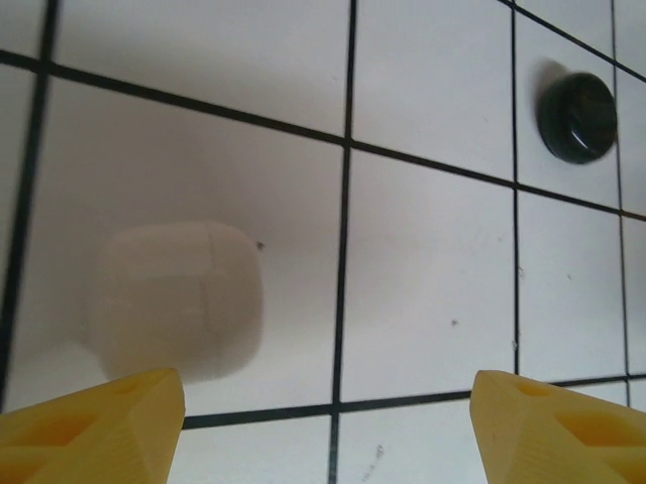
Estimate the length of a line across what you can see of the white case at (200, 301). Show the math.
Actual size: about 5.1 cm
Edges: (90, 306), (262, 299)
Apparent size = sqrt((262 - 90)^2 + (306 - 299)^2) = 172 px
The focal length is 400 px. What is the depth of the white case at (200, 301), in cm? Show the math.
Depth = focal length * actual size / apparent size = 400 * 5.1 / 172 = 11.9 cm
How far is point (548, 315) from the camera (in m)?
0.205
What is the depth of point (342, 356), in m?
0.148
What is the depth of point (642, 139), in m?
0.267
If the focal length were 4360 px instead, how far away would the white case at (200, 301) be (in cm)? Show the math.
Depth = focal length * actual size / apparent size = 4360 * 5.1 / 172 = 129.3 cm
